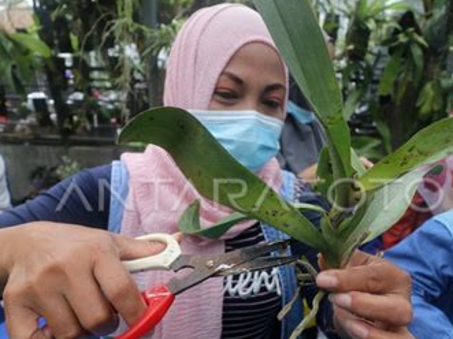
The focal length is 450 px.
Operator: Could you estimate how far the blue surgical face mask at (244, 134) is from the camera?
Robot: Roughly 55.7 cm
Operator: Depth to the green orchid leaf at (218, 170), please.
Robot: Roughly 36.2 cm
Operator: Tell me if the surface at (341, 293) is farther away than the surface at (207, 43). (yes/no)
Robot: No
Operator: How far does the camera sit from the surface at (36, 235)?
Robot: Roughly 34.3 cm
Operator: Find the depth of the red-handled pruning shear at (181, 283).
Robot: Roughly 36.5 cm
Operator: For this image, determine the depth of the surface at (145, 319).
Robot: Roughly 34.3 cm
